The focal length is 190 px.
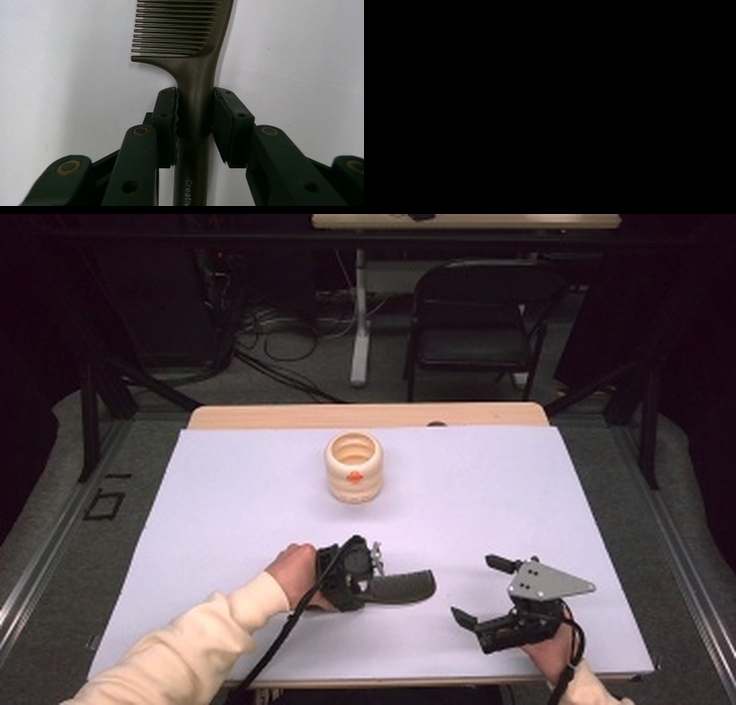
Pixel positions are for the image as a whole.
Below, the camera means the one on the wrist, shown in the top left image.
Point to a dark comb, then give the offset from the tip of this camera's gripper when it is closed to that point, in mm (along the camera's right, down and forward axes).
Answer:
[195,91], offset (-4, -8, -22)

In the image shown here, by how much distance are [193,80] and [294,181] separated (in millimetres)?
58

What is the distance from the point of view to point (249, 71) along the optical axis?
0.108 m

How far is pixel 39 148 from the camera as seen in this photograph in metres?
0.112

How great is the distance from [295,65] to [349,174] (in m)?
0.072

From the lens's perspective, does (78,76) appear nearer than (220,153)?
No

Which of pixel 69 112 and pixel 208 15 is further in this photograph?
pixel 69 112

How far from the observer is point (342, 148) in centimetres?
11.5

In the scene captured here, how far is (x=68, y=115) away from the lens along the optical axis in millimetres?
110

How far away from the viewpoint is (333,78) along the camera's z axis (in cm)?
10.9

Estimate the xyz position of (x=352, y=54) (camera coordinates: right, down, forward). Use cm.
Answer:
(9.9, -2.8, 10.8)

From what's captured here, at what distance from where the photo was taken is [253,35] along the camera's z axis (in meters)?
0.106

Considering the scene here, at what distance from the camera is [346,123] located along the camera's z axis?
0.371 ft

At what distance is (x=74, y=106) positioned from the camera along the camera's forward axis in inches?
4.30

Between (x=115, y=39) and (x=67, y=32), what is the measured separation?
2.7 centimetres

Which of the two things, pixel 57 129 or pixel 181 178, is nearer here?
pixel 181 178

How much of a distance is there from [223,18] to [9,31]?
0.383ft

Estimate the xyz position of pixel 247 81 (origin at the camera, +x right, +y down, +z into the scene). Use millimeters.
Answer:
(38, -12, 109)
